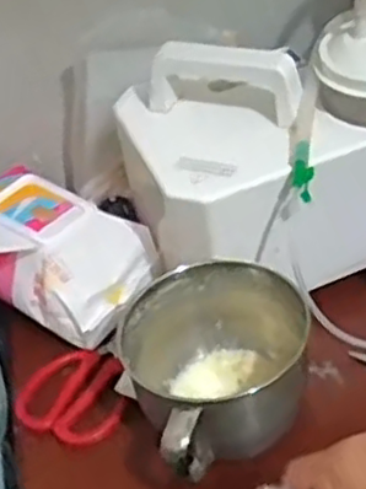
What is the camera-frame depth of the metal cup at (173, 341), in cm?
60.6
